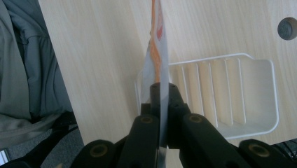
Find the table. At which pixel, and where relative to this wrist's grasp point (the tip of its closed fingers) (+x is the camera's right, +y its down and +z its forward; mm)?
(288, 28), offset (301, -130, 223)

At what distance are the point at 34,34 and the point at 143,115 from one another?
1.323ft

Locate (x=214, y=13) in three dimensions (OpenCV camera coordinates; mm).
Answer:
(145, -153, 330)

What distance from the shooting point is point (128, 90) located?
1.114 ft

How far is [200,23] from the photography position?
1.088 ft

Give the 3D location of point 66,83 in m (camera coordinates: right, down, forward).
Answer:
(-0.181, 0.000, 0.335)

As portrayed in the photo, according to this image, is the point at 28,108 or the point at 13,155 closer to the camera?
the point at 28,108

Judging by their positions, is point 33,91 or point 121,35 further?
point 33,91

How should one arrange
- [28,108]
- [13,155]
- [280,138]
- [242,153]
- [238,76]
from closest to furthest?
[242,153] < [238,76] < [280,138] < [28,108] < [13,155]

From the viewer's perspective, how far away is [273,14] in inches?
13.02

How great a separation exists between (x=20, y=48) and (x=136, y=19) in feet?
0.948

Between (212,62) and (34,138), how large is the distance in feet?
3.289

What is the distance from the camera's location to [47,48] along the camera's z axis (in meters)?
0.381

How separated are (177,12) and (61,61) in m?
0.276

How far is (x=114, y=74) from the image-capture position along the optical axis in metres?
0.337

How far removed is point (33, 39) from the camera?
1.160ft

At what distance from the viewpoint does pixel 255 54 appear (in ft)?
1.108

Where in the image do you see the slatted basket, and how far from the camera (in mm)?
(258, 101), 282 mm

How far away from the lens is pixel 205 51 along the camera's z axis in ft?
1.104
